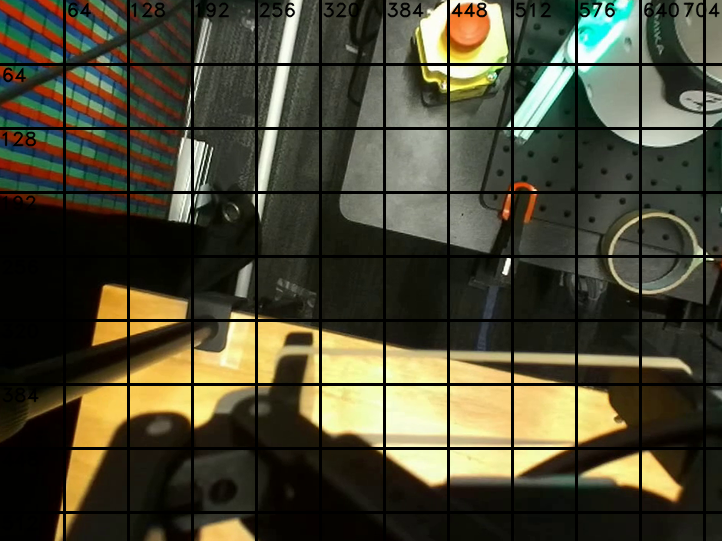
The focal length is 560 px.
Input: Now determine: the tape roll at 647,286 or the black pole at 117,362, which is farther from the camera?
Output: tape roll
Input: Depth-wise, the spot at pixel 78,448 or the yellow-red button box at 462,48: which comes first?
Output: yellow-red button box at 462,48
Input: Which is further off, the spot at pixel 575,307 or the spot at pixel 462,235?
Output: spot at pixel 575,307
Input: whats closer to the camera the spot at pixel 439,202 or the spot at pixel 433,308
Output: spot at pixel 439,202
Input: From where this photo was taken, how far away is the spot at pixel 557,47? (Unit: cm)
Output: 55.9
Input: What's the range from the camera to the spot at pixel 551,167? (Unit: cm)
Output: 56.8
